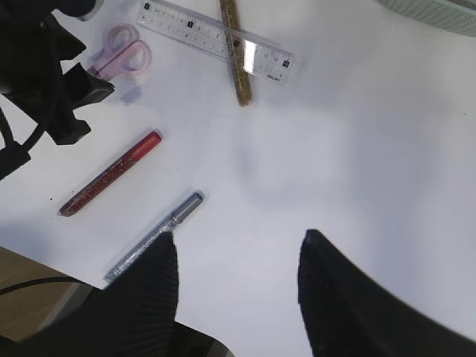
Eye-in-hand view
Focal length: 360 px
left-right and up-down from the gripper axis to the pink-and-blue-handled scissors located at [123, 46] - left 0.106 m, then up 0.029 m
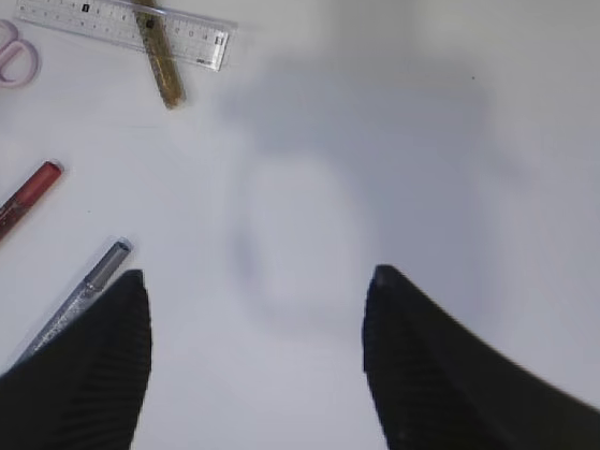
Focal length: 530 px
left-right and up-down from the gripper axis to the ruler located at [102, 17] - left 0.098 m, then up 0.019 m
